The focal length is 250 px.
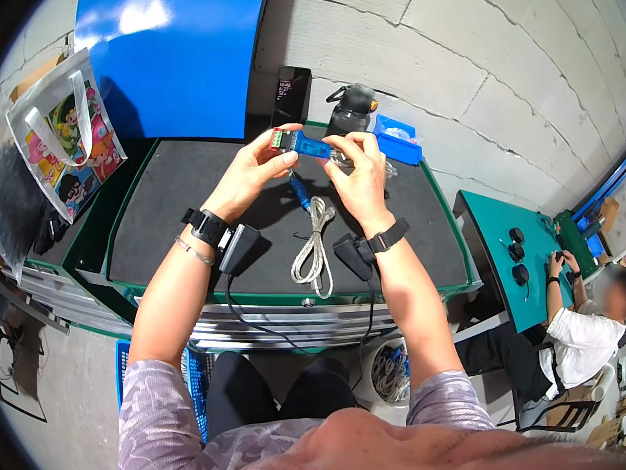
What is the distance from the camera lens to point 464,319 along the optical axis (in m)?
1.39

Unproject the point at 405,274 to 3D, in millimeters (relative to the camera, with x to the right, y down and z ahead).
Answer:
(133, 57, 336)

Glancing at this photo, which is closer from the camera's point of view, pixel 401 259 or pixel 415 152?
pixel 401 259

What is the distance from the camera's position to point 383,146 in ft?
1.89

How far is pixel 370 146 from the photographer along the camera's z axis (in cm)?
33.0

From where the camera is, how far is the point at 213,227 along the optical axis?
0.28 m

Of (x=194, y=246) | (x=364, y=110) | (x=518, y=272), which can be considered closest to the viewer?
(x=194, y=246)

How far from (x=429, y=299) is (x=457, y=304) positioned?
4.680ft

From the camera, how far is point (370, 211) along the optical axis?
13.11 inches

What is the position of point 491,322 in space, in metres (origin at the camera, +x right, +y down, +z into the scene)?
(0.649, 0.325, 0.690)

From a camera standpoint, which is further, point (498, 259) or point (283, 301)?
point (498, 259)

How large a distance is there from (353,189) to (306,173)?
19.9cm

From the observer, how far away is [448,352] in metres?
0.30

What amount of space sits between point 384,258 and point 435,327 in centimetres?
13.7

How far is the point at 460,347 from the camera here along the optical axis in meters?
1.15

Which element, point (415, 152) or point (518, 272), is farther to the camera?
point (518, 272)

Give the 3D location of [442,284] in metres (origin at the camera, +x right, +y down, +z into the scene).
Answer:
(0.245, 0.095, 0.417)

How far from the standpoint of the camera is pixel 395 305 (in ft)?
1.15

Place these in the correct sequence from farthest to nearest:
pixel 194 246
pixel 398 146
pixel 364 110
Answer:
1. pixel 398 146
2. pixel 364 110
3. pixel 194 246

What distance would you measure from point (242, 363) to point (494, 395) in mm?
1602

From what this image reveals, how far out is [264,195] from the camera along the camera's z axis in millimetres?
447

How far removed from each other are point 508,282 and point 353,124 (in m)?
0.72

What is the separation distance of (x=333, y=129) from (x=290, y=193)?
0.20 m
